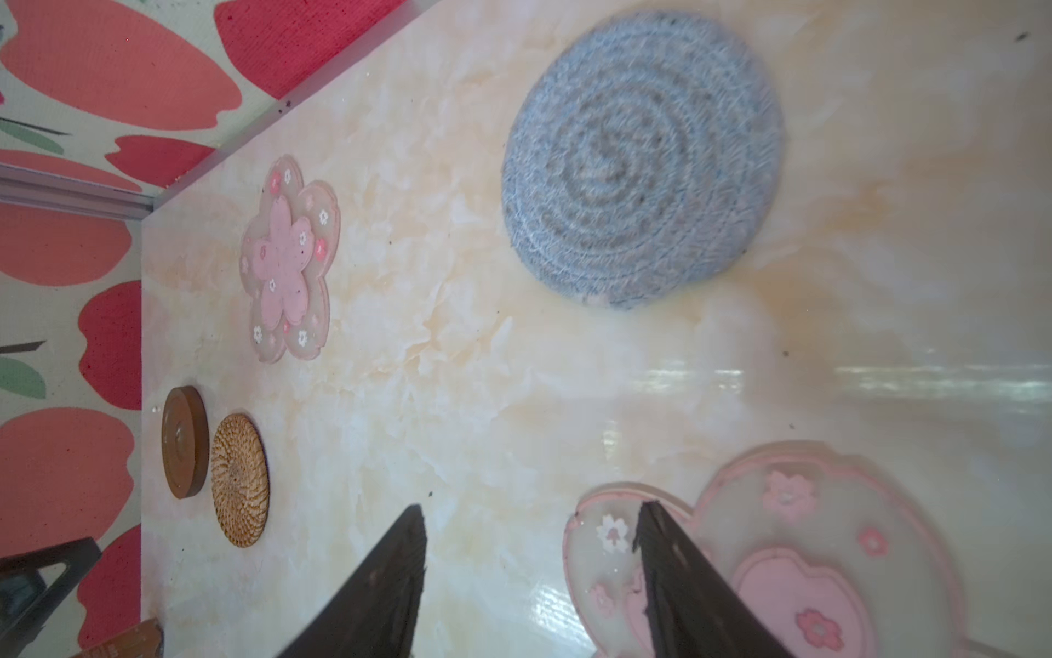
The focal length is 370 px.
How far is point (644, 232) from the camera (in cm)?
13.6
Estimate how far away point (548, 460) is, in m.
0.16
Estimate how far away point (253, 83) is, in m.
0.33
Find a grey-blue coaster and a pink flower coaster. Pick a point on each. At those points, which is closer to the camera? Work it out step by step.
Grey-blue coaster: at (644, 152), depth ≈ 13.6 cm
Pink flower coaster: at (290, 240), depth ≈ 28.5 cm
Comparison: 13.6 < 28.5
Answer: grey-blue coaster
